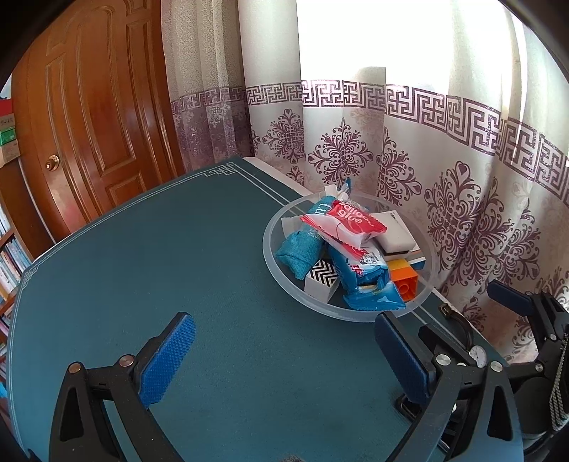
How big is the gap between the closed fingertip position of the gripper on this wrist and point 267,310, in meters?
0.110

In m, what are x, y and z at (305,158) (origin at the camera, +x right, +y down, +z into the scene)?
(0.035, -0.166, 0.373)

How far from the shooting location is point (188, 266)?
0.939 feet

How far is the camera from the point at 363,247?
0.210m

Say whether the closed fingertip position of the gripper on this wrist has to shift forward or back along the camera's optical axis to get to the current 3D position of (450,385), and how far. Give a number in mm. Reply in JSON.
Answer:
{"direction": "back", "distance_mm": 84}

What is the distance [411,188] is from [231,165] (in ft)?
1.399

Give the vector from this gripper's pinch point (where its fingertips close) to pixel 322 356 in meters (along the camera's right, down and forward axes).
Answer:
(0.035, 0.069, 0.062)

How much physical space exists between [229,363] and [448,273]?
0.282 m

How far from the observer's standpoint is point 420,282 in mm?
222

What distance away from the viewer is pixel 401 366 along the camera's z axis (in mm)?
73

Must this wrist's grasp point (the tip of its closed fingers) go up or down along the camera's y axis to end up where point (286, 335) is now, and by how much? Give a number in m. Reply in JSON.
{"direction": "down", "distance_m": 0.053}

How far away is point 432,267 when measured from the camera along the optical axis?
0.722 ft

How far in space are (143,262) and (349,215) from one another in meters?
0.304

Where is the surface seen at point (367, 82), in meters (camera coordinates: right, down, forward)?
(0.139, -0.286, 0.273)

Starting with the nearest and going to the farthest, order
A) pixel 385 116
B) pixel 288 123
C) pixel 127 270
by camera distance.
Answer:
pixel 385 116 → pixel 127 270 → pixel 288 123

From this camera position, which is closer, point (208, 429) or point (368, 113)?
point (208, 429)

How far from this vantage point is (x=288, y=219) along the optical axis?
27.2 centimetres

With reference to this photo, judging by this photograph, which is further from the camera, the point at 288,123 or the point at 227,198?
the point at 288,123

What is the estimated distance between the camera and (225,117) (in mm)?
492

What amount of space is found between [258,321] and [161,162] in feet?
3.119

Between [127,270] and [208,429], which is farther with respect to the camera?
[127,270]

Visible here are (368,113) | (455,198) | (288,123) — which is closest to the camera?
(455,198)

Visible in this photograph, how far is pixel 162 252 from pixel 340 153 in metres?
0.344

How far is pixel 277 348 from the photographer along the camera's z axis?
202 mm

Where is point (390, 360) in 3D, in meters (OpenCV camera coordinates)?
(0.048, 0.051, 0.083)

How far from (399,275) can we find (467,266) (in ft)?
0.328

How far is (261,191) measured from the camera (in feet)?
1.366
